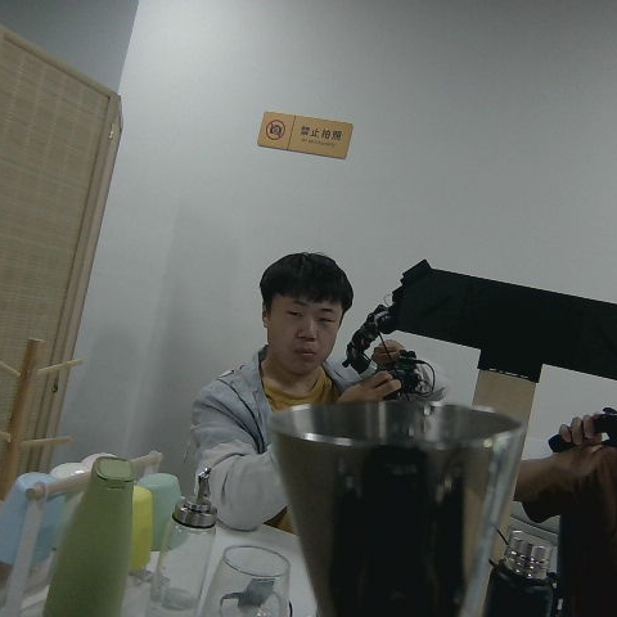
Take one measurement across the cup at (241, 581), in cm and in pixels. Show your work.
True span: about 6.8 cm
Edges: (211, 581), (288, 581)
Apparent span = 288 - 211 = 77 px
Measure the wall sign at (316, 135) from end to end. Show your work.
True span: about 38.8 cm
Edges: (260, 127), (348, 141)
Apparent span = sqrt((348 - 260)^2 + (141 - 127)^2) = 89 px
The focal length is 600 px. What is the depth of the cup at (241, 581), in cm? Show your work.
Depth = focal length * true span / apparent span = 600 * 6.8 / 77 = 53.0 cm
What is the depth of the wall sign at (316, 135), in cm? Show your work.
Depth = focal length * true span / apparent span = 600 * 38.8 / 89 = 261.6 cm
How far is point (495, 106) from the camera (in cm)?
232.8
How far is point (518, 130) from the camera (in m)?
2.30
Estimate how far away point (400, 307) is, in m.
1.05
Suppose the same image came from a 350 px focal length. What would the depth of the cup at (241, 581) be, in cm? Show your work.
Depth = focal length * true span / apparent span = 350 * 6.8 / 77 = 30.9 cm
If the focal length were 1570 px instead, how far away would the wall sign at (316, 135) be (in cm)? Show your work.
Depth = focal length * true span / apparent span = 1570 * 38.8 / 89 = 684.4 cm
